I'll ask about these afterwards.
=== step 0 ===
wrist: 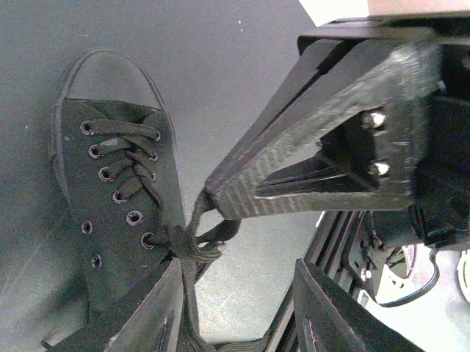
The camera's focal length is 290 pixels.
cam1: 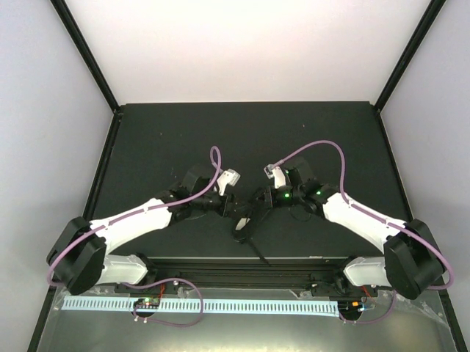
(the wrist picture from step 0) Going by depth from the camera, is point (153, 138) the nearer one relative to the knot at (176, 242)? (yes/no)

no

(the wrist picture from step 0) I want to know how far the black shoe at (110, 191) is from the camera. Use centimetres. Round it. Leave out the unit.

17

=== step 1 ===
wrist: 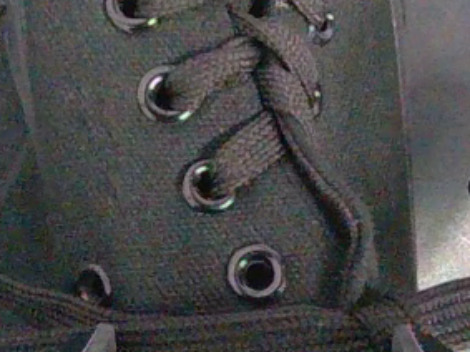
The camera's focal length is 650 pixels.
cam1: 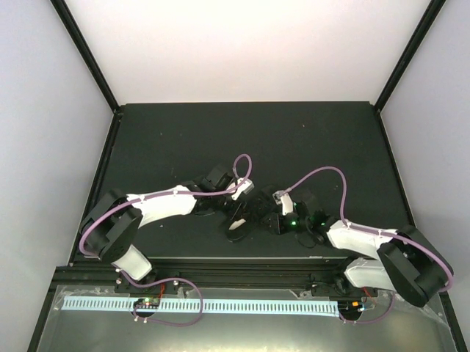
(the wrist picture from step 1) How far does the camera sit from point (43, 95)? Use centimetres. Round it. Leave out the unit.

11

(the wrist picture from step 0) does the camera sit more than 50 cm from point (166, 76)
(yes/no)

no

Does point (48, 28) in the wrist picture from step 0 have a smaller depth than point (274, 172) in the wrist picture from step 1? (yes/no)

no

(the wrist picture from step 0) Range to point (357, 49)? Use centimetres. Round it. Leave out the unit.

10

